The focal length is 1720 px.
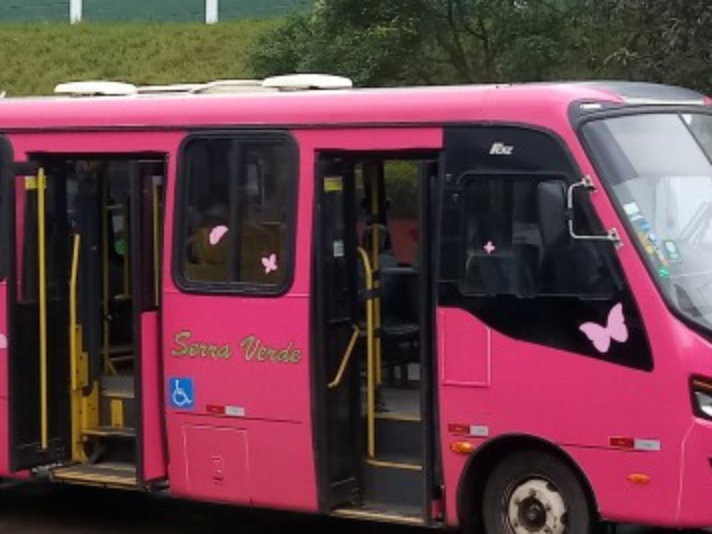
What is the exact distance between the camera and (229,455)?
33.1 ft

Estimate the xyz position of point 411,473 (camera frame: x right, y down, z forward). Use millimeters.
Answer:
(310, 1167, 9792)

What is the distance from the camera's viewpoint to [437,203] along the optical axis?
9526 millimetres

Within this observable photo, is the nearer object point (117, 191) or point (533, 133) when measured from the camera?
point (533, 133)

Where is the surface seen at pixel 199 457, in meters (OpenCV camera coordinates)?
(-0.93, 1.13, 10.20)

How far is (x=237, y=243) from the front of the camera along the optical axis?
10.0 meters

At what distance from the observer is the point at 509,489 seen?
9399 mm

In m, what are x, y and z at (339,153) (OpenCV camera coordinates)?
(-0.10, -0.65, 9.81)

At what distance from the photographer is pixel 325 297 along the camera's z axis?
9.71 m

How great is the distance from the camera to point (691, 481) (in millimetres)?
8697

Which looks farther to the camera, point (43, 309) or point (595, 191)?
point (43, 309)

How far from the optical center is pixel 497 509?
944cm

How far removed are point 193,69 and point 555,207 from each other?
22740 millimetres

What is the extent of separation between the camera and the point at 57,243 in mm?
10970

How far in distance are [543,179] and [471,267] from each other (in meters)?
0.62

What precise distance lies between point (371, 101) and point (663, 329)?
215 centimetres

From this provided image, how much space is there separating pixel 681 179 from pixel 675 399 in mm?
1297

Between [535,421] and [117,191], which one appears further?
[117,191]

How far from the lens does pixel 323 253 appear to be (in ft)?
31.9

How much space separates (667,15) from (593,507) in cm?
1102

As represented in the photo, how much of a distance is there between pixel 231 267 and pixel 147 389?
0.96 metres
